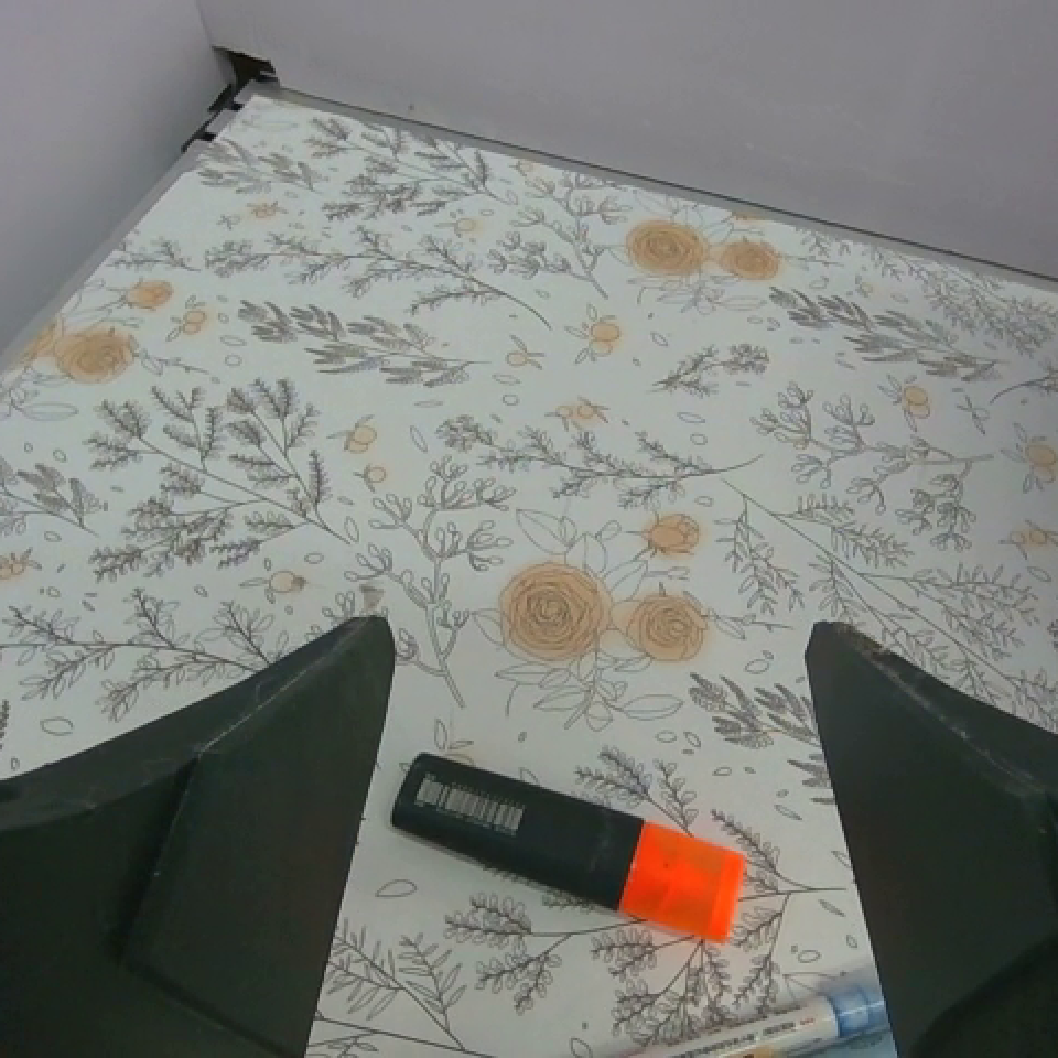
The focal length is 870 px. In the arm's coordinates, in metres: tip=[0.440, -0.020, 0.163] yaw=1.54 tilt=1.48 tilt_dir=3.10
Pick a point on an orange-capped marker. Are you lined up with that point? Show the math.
Orange-capped marker: pixel (675, 880)
Spot straight below the gripper: (556, 841)
Gap right in the picture ≈ 0.035 m
Gap up in the picture ≈ -0.010 m
Picture right, in the arm's axes = (cos(yaw), sin(yaw)) = (cos(1.54), sin(1.54)) = (0.031, 1.000)
Picture up, in the arm's axes = (-sin(yaw), cos(yaw)) = (-1.000, 0.031)
Move = gap right * picture right + gap up * picture up = 0.035 * (0.031, 1.000) + (-0.010) * (-1.000, 0.031) = (0.011, 0.035) m
Target = tip + move = (0.440, -0.020) + (0.011, 0.035) = (0.451, 0.015) m
Distance to move = sqrt(0.011^2 + 0.035^2) = 0.037 m
Lined up (within 0.02 m)? 0.037 >= 0.02, so no
